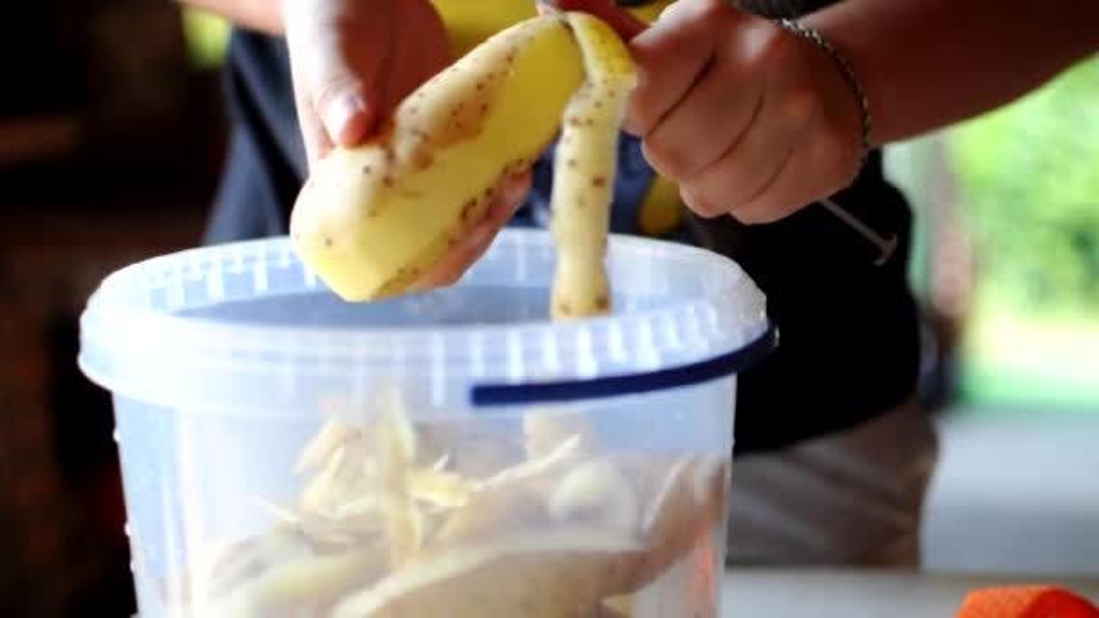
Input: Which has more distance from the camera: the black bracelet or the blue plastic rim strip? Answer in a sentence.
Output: The black bracelet is the more distant one.
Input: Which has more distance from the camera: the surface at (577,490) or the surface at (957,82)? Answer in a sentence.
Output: The surface at (957,82) is the more distant one.
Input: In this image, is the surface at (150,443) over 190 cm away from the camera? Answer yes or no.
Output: No
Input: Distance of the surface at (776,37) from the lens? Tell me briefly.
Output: Depth: 97.3 cm.
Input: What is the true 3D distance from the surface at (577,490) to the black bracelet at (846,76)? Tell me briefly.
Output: Around 24.5 cm.
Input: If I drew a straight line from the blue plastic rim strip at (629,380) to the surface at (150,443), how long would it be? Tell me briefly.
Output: About 18.3 cm.
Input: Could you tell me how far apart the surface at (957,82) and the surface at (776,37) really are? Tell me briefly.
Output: 14.6 cm
